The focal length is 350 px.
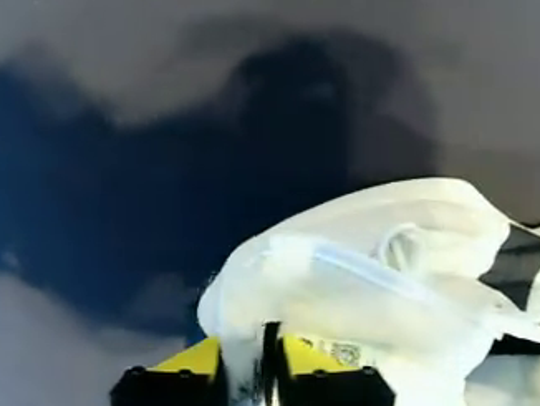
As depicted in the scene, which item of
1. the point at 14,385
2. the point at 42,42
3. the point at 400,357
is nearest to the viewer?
the point at 400,357

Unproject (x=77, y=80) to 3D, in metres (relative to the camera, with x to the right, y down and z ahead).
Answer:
(-0.095, -0.061, 0.148)

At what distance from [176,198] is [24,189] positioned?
91 millimetres

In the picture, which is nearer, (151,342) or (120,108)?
(120,108)

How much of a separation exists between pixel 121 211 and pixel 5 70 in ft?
0.356

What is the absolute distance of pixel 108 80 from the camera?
0.149 metres

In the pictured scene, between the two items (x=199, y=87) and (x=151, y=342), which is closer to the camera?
(x=199, y=87)

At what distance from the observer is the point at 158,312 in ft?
0.575

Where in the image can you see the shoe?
[439, 295]

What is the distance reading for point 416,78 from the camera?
15.4 centimetres

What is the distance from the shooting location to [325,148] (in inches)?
6.31

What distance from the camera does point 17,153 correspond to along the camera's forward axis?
0.505ft

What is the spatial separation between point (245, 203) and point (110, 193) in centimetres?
6.8

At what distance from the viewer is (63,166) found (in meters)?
0.157

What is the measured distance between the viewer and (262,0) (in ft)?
0.473

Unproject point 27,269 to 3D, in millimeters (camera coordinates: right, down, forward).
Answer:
(-142, 39, 168)

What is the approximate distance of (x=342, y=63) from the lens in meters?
0.152

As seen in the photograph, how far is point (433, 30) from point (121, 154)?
0.550 ft
